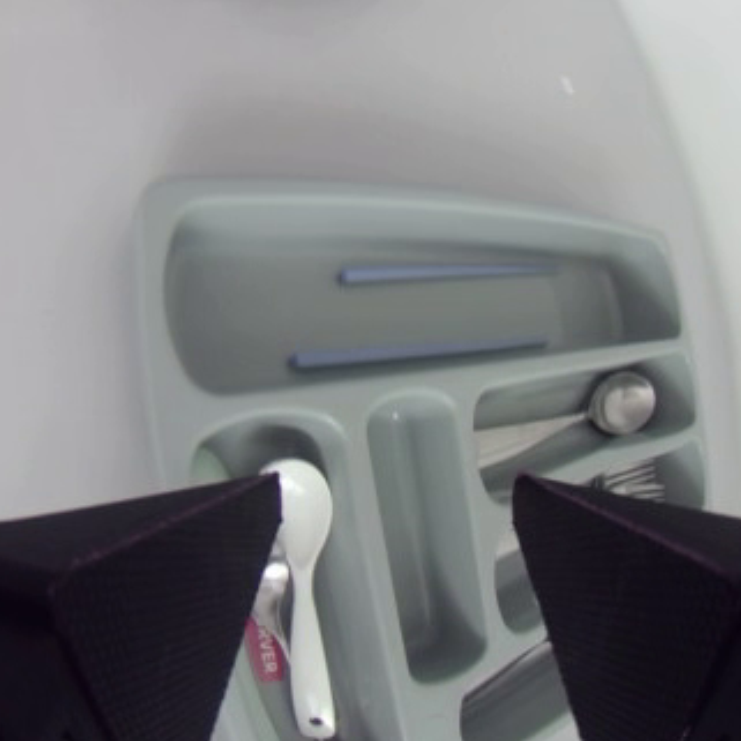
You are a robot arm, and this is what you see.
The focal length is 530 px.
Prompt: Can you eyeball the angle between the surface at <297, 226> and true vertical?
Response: 11 deg

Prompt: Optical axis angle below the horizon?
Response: 56 deg

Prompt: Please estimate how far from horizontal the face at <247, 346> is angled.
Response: 3 deg

